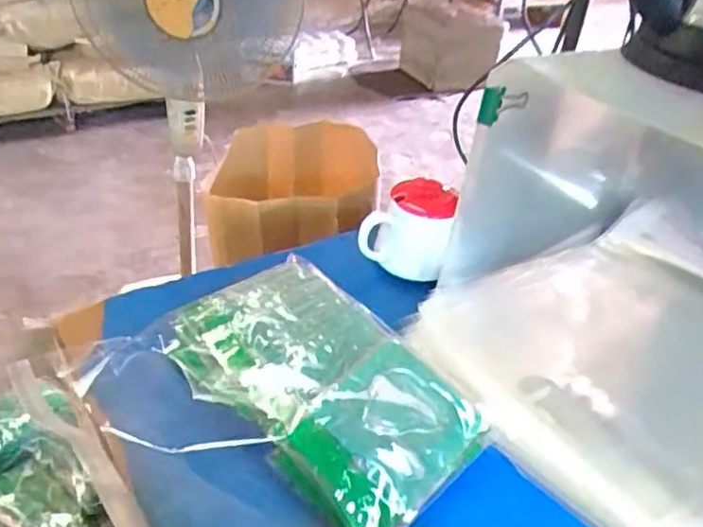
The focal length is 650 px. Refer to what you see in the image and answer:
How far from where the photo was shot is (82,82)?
8.419ft

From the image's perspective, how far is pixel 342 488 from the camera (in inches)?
18.69

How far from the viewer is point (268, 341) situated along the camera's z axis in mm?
560

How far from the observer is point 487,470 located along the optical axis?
20.43 inches

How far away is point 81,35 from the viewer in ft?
7.792

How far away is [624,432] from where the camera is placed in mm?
760

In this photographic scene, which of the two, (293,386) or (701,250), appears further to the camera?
(701,250)

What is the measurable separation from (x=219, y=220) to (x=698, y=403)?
70.4 centimetres

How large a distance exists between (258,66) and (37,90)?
85.5 cm

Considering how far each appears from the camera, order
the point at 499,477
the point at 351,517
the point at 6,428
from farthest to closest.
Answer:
the point at 6,428 > the point at 499,477 > the point at 351,517

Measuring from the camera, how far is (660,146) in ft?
2.450

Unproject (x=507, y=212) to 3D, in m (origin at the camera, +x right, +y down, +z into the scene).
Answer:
(0.171, -0.056, 0.717)

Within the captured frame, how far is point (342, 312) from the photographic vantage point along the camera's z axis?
57.9 cm

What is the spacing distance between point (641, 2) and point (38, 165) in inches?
90.41

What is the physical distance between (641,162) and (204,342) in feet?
1.782

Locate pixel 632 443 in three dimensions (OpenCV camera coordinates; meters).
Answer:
(0.321, 0.206, 0.754)

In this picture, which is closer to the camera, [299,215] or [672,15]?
[672,15]

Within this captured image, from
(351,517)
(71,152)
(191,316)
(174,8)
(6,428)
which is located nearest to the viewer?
(351,517)

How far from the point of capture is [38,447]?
131.7cm

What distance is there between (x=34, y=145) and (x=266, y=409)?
7.668 ft

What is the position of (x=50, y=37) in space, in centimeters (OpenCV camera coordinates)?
(-118.0, -88.6, 249.3)

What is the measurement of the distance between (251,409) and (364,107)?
7.879 feet

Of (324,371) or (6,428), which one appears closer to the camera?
(324,371)
